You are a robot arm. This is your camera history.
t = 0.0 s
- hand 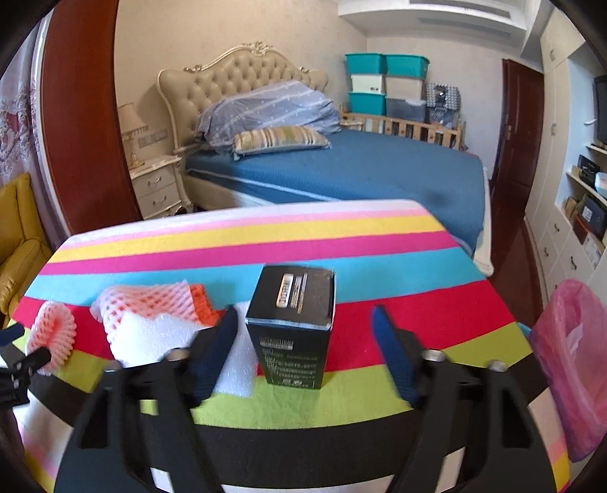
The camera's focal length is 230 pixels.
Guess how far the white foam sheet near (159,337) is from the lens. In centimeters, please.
10.1 cm

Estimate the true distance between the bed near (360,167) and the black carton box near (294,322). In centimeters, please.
101.9 cm

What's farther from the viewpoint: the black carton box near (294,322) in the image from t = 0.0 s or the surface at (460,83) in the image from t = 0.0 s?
the surface at (460,83) in the image from t = 0.0 s

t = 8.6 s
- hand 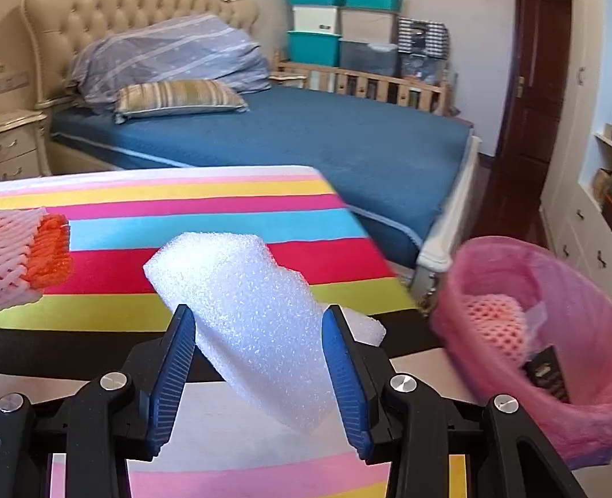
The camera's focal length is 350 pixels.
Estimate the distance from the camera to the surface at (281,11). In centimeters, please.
308.8 cm

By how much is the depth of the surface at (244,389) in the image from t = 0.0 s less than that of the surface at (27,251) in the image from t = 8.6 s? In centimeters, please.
3.4 cm

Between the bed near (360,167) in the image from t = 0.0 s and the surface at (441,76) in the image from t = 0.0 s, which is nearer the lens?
the bed near (360,167) in the image from t = 0.0 s

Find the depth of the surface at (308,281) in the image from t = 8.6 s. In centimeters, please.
30.5 cm

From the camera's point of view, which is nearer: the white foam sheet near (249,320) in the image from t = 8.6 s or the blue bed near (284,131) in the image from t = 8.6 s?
the white foam sheet

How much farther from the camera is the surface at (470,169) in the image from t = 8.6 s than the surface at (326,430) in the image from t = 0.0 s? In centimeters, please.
134.6 cm

